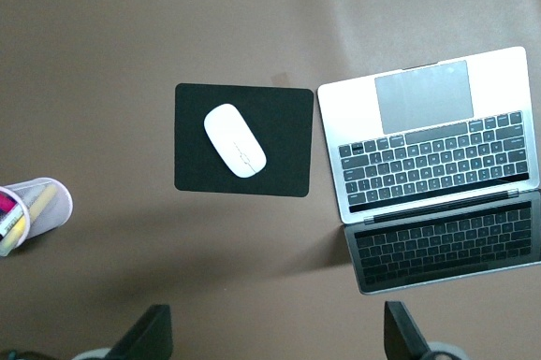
Q: In the image, which direction should the cup be nudged to increase its distance from the white mouse, right or left?
A: left
Q: Suppose the cup gets flicked horizontally so it crosses the whole picture before leaving. Does it go left or right?
A: right
Q: If you slide a sheet of paper down over the printed photo from its top edge, which of the white mouse or the cup gets hidden first?
A: the white mouse
